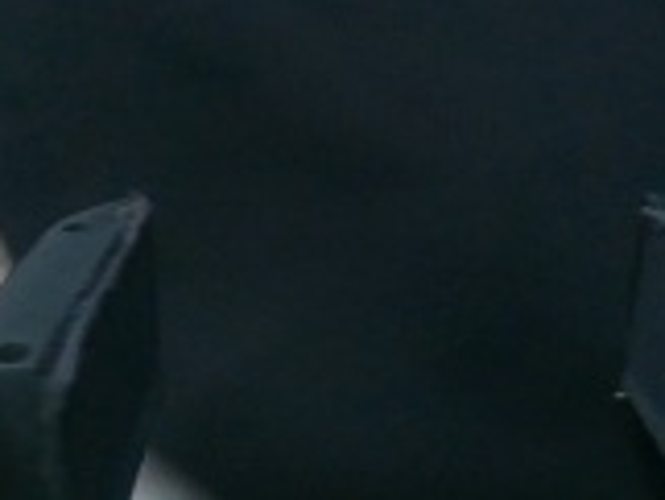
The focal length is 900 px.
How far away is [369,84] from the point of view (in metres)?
0.179

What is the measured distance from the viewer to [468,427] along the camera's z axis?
0.141 metres

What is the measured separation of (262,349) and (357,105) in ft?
0.178

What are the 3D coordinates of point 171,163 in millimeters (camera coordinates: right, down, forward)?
(-31, -17, 173)

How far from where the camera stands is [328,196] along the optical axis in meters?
0.170

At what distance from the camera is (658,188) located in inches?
6.74

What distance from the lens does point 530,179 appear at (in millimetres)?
171

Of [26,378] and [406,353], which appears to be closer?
[26,378]

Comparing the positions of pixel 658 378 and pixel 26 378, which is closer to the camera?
pixel 26 378

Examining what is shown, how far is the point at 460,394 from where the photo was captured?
0.146 meters

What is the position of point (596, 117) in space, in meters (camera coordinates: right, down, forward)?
(0.052, -0.026, 0.177)

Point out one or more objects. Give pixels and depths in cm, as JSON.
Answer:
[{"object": "trousers", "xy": [427, 22], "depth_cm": 18.7}]

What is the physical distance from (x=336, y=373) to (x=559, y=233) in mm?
51

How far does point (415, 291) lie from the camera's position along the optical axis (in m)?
0.162

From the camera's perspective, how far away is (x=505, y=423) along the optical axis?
0.467 ft

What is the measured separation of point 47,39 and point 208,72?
36 millimetres

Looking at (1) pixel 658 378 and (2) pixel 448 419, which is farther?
(2) pixel 448 419

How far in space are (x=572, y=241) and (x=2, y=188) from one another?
0.359ft
